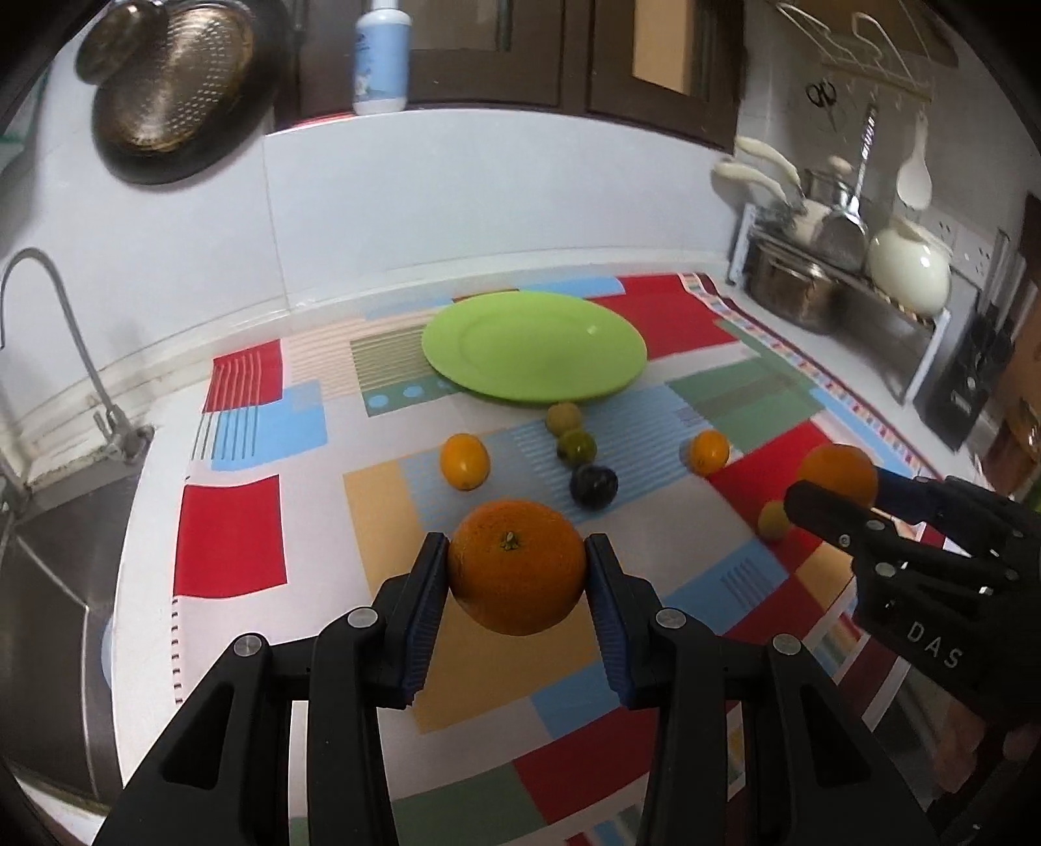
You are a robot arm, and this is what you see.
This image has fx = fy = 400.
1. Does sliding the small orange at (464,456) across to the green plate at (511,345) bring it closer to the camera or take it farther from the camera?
Farther.
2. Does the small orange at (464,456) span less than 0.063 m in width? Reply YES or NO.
YES.
